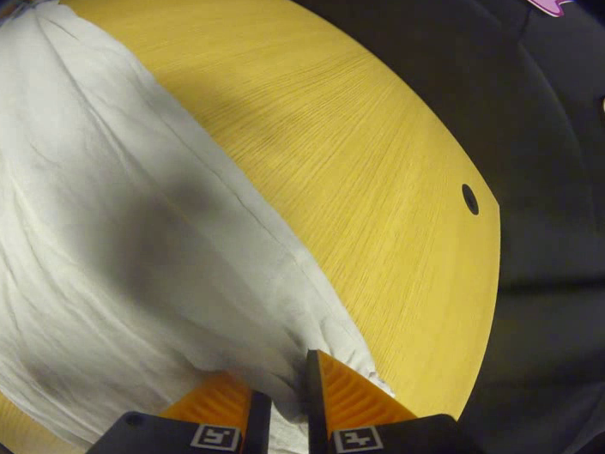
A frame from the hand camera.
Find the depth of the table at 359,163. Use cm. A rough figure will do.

25 centimetres.

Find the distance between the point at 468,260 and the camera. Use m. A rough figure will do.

0.31 metres.

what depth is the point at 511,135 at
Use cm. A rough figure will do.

34 centimetres.

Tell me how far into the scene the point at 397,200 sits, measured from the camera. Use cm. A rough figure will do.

26 centimetres.

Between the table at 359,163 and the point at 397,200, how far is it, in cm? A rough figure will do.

6 centimetres.

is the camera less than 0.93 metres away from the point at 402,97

Yep.

